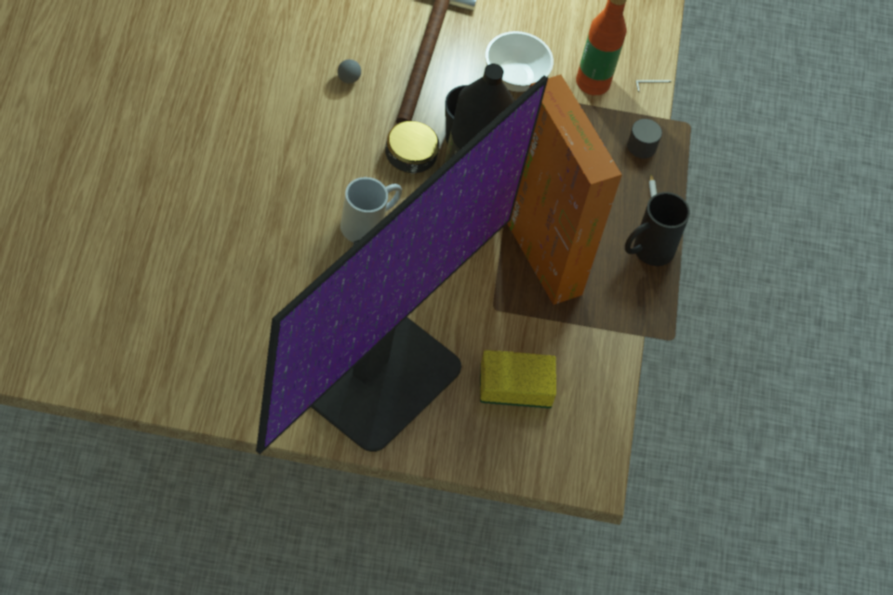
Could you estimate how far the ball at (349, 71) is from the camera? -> 3.67 m
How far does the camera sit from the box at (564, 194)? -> 3.35 m
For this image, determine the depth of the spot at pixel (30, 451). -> 3.94 m
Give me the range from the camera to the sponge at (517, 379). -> 3.39 m
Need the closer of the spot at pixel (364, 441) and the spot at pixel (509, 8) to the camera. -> the spot at pixel (364, 441)
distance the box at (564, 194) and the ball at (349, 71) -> 0.51 m
